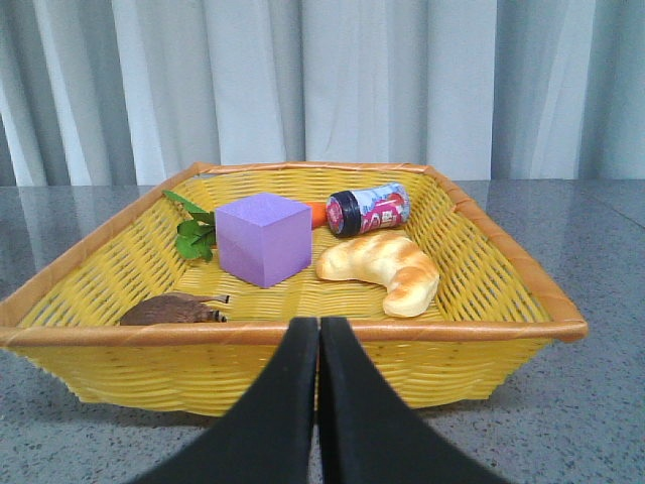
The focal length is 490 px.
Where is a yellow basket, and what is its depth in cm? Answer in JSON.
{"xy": [498, 308], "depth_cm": 29.9}
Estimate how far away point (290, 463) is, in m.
0.06
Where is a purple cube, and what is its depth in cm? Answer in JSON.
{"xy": [263, 231], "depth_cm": 39.0}
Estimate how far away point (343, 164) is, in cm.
58.0
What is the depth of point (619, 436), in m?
0.26
